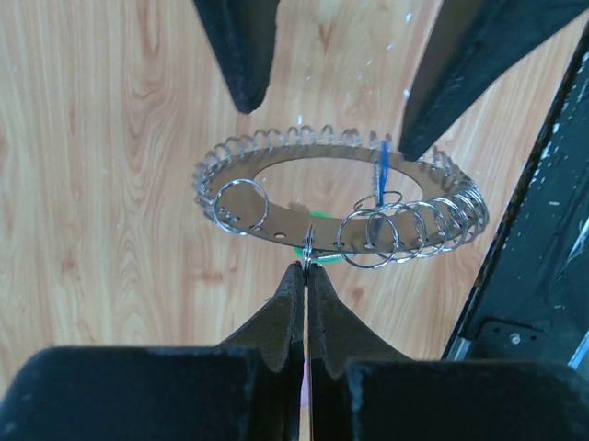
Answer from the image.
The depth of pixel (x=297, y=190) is 40 centimetres.
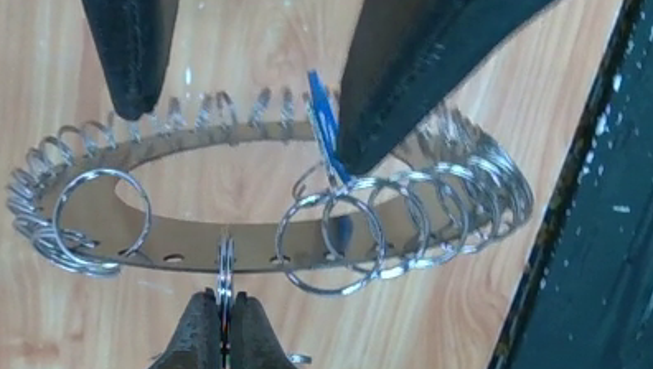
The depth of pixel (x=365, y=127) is 10 centimetres.
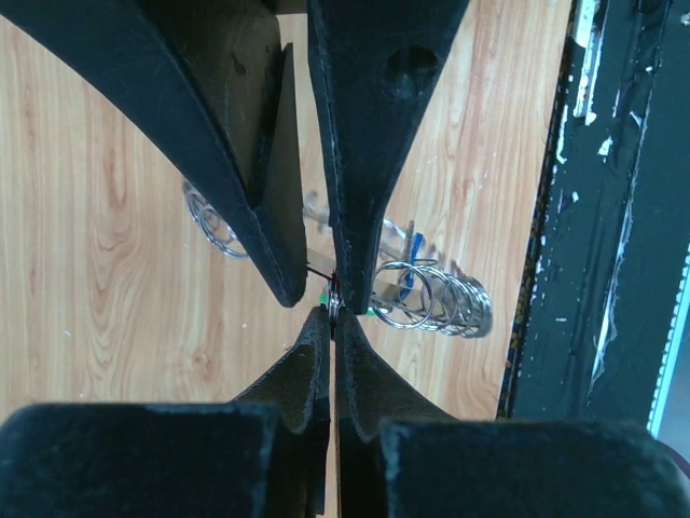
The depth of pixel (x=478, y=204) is 39 centimetres.
